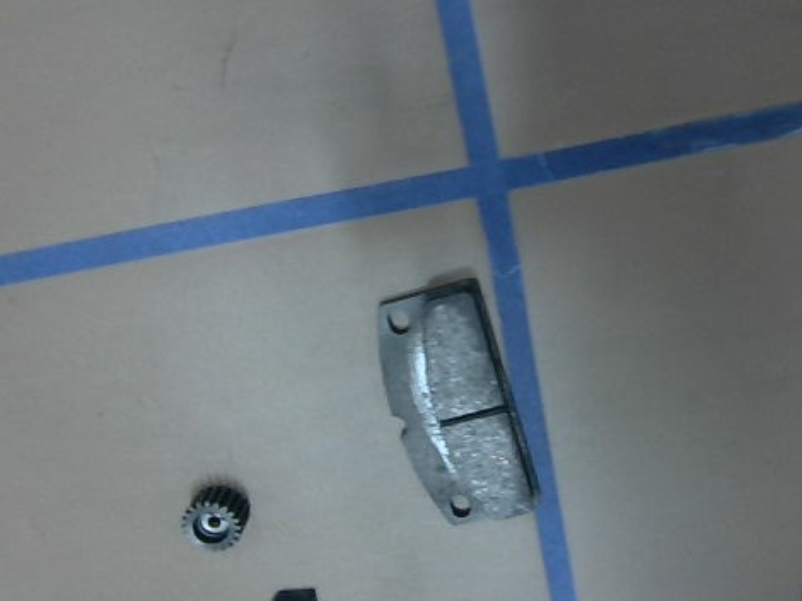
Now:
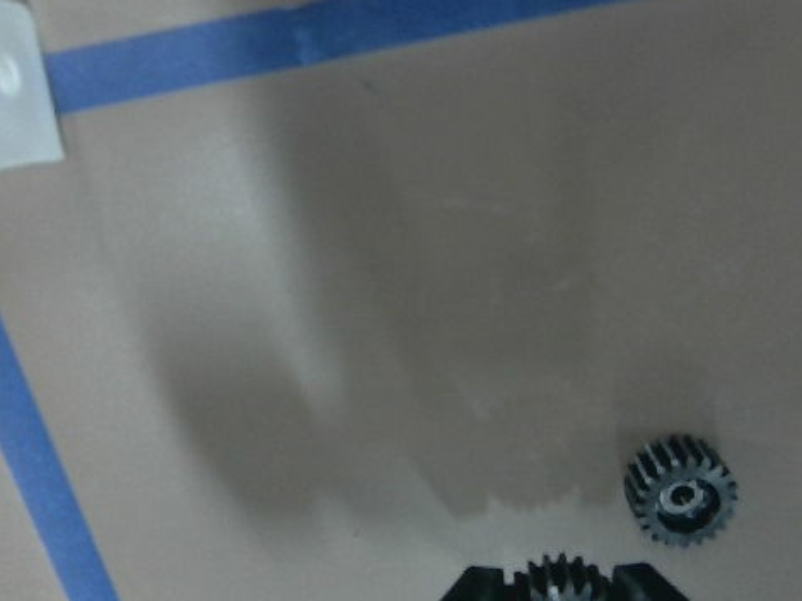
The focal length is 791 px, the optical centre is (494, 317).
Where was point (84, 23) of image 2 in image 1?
out of view
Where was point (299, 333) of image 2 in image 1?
out of view
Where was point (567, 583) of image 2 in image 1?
on the gripper
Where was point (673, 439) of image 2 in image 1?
[215, 490]
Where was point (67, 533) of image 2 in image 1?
out of view
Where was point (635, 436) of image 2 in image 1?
[194, 487]
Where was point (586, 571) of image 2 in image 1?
on the gripper
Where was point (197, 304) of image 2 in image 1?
out of view
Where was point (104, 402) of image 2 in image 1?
out of view
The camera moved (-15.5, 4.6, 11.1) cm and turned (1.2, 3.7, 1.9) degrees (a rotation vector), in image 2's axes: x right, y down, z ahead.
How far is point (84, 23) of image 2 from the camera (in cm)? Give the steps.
In image 1: out of view, so can't triangulate
Depth by eye: about 13.3 cm
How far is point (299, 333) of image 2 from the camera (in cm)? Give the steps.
In image 1: out of view, so can't triangulate
Depth by eye: about 15.4 cm
